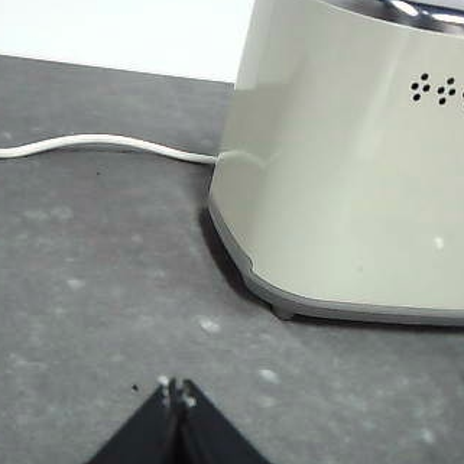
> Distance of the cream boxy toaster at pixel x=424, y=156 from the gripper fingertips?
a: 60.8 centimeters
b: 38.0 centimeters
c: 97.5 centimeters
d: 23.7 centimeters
d
